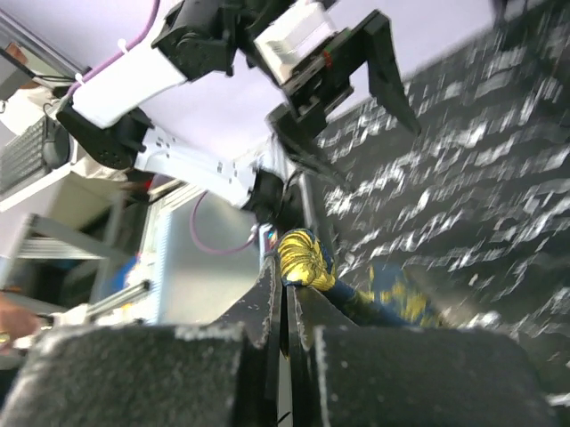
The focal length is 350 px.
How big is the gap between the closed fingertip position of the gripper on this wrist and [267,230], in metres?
0.622

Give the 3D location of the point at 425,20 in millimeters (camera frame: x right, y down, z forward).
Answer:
(280, -403, 707)

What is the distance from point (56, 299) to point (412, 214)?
2.601m

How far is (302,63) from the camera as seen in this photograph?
0.983 ft

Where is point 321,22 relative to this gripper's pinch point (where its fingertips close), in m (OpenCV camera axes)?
(0.028, -0.170, 0.119)

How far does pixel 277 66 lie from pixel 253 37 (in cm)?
7.8

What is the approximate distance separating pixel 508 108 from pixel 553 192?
0.580 feet

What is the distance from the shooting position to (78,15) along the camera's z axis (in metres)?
0.638

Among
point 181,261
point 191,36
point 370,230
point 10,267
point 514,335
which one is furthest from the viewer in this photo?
point 10,267

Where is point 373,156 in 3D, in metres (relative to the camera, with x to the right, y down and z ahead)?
(0.170, -0.123, 0.699)

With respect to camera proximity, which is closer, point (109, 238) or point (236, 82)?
point (236, 82)

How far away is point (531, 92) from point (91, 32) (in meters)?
0.799

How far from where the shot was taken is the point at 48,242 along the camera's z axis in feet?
7.436

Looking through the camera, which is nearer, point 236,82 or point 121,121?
point 121,121

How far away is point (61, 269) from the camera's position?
2.471 metres

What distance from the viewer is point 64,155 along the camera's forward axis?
0.707 meters

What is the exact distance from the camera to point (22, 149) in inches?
30.70

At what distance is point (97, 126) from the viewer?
0.484 meters

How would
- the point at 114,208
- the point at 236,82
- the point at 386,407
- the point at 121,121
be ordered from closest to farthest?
the point at 386,407, the point at 121,121, the point at 236,82, the point at 114,208

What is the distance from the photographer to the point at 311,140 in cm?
33.7

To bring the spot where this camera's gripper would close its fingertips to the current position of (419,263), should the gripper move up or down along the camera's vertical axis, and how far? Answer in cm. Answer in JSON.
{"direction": "down", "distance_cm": 5.3}

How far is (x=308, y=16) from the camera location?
25.3 centimetres

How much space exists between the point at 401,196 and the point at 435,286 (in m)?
0.176

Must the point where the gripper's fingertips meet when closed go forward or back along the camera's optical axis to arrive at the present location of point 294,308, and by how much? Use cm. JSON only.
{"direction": "back", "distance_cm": 6.0}

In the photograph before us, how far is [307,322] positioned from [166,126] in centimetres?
91.1

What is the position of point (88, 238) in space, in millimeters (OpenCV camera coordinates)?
(-1356, 147, 2348)

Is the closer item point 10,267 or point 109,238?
point 10,267
